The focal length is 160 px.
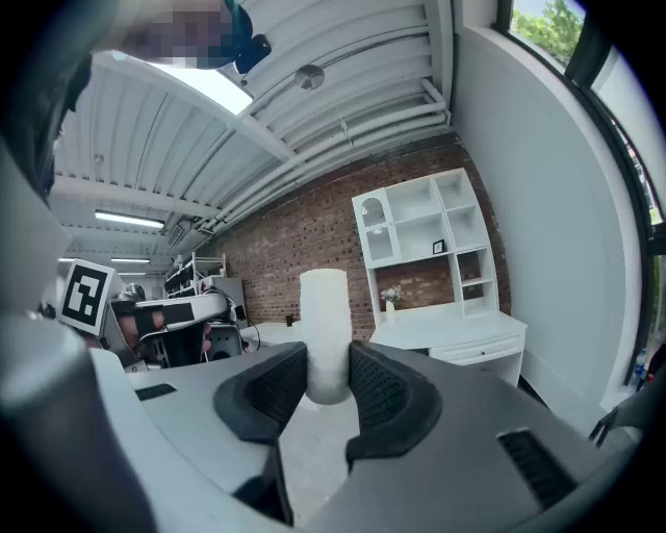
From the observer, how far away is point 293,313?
1.93 metres

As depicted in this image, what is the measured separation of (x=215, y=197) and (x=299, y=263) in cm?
187.1

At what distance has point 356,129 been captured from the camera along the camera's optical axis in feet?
3.83

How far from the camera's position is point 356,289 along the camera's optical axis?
160.3cm

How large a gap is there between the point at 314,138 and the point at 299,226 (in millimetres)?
1102

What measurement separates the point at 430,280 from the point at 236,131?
96.79 inches

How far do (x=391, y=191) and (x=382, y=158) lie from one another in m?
0.59

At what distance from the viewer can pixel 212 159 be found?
1453 mm

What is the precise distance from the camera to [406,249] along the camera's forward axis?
1342 mm

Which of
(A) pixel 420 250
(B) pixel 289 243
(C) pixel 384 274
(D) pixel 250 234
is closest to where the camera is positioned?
(A) pixel 420 250

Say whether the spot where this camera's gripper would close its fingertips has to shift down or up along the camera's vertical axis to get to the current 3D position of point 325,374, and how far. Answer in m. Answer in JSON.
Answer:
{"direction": "down", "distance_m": 0.024}

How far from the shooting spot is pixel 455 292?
109.9 centimetres

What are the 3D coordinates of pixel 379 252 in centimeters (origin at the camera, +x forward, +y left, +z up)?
(121.7, -38.8, 8.3)

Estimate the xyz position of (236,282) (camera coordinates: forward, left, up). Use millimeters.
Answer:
(2241, 1466, -309)

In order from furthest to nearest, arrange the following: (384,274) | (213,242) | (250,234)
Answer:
(213,242) > (250,234) > (384,274)

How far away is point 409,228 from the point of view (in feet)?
4.36

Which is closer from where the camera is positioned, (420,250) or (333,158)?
(420,250)

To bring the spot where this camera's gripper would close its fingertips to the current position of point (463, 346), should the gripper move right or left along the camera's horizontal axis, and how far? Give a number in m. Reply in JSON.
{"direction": "right", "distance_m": 0.734}

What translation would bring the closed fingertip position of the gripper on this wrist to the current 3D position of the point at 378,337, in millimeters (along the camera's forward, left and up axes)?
(923, -346, -480)

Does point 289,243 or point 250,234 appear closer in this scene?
point 289,243

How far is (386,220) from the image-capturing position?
1188 millimetres

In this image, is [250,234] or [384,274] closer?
[384,274]

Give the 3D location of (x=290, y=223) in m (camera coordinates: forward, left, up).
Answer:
(1.983, 0.516, 0.517)

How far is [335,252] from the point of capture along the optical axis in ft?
5.62

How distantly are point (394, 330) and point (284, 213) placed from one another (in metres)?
1.87

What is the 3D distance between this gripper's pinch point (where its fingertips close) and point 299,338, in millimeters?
1382

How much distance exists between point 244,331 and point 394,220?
2155 millimetres
